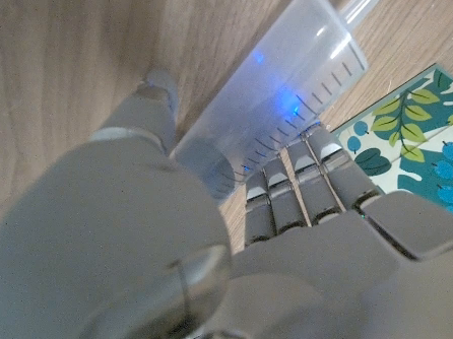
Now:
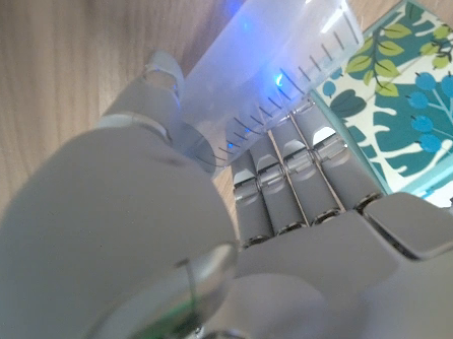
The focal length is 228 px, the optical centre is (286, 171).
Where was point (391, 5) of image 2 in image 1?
[419, 71]
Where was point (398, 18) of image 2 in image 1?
[426, 84]
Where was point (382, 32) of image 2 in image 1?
[409, 96]
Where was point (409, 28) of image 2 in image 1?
[437, 96]
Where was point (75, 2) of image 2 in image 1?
[137, 72]
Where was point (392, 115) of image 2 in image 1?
[417, 180]
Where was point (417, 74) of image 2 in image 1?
[445, 143]
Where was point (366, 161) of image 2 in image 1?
hidden
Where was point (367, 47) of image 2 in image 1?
[393, 108]
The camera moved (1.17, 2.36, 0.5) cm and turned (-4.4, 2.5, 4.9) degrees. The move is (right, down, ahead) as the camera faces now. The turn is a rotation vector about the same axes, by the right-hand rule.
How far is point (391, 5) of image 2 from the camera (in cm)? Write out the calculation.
Match in image 1: (419, 71)
Lens distortion: small, but non-square pixels can throw off triangulation
Estimated depth ≈ 19.2 cm
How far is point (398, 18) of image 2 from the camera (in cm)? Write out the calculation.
Match in image 1: (426, 84)
Lens distortion: small, but non-square pixels can throw off triangulation
Estimated depth ≈ 18.7 cm
